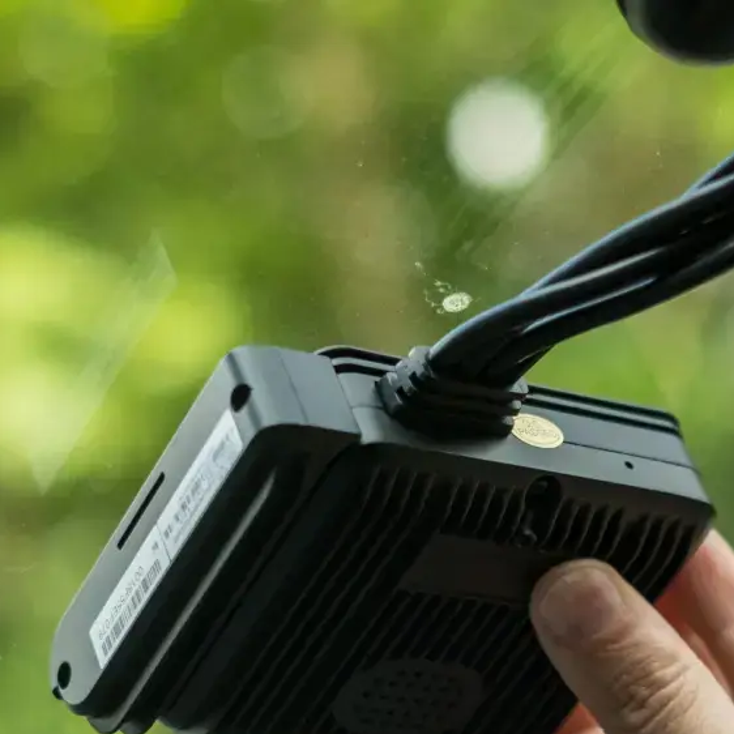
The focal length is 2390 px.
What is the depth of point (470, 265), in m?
0.544
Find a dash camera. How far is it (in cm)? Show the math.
Pixel: (365, 583)
Opposite edges: (56, 695), (687, 455)
Size in the image = sqrt((687 - 56)^2 + (695 - 455)^2) = 675 px
True size: about 12.0 cm
Depth = focal length * true size / size in the image = 2390 * 12.0 / 675 = 42.5 cm
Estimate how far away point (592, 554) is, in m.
0.435
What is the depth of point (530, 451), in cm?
41.7
